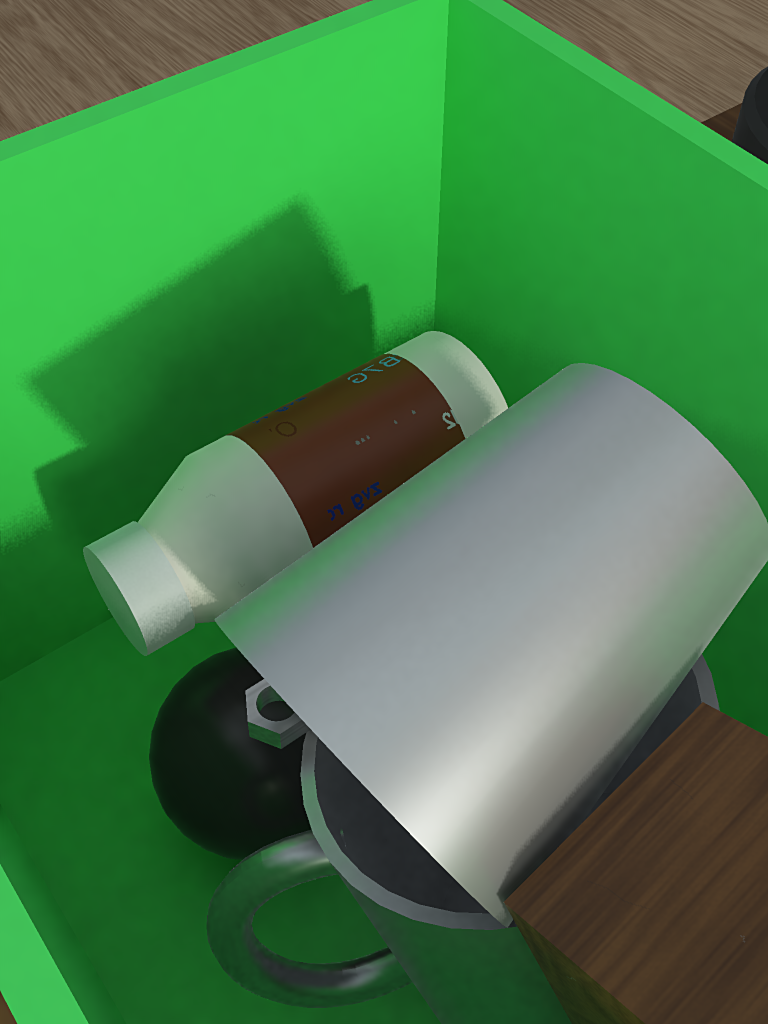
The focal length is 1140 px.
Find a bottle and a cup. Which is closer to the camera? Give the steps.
Bottle: at (287, 486), depth: about 26.8 cm
Cup: at (512, 619), depth: about 17.7 cm
Compare the depths: 17.7 < 26.8
Answer: cup
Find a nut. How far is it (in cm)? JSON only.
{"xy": [267, 728], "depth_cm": 23.5}
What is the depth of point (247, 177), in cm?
28.3
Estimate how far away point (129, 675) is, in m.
0.353
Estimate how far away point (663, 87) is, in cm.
204.6
